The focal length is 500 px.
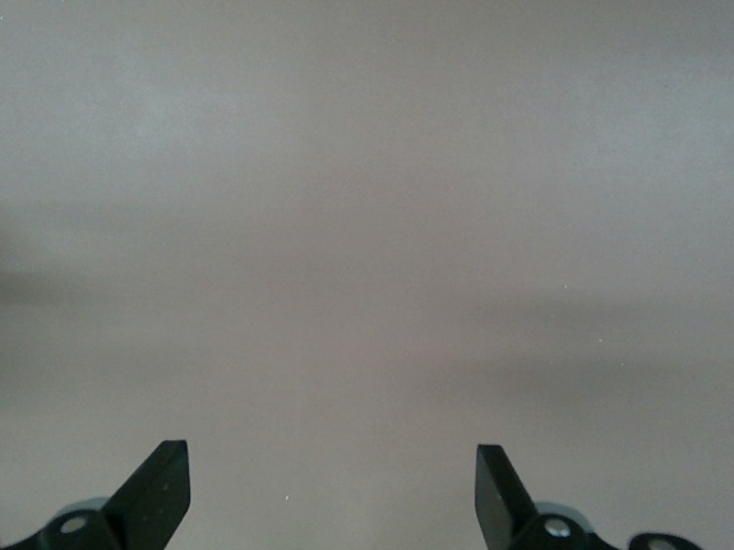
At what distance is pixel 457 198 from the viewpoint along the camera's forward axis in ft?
1.811

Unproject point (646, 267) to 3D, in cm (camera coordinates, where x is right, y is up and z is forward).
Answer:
(32.3, 0.9, 56.5)

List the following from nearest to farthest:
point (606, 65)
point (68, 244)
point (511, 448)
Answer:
point (606, 65)
point (68, 244)
point (511, 448)

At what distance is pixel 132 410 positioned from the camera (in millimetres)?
600

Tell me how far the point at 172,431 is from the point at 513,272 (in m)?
0.453

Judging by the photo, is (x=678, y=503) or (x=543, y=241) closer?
(x=543, y=241)

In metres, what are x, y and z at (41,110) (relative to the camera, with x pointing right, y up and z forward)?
(-0.356, 0.180, 0.537)

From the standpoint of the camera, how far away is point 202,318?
0.578 m

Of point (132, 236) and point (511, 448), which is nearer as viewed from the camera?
point (132, 236)

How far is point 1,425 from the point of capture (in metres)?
0.604

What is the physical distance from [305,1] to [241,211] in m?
0.232

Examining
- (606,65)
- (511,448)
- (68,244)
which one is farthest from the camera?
(511,448)

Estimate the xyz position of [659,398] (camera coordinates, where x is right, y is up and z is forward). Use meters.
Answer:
(0.356, -0.151, 0.594)

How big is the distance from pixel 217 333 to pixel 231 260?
0.089 meters

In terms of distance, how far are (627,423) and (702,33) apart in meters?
0.448

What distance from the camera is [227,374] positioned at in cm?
59.1

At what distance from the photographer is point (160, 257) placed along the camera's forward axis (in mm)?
565

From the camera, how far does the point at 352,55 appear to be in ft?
1.722

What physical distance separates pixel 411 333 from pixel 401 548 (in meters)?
0.288

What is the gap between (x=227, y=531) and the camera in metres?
0.630

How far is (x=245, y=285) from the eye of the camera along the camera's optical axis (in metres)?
0.570

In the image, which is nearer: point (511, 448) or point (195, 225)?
point (195, 225)

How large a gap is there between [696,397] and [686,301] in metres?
0.123
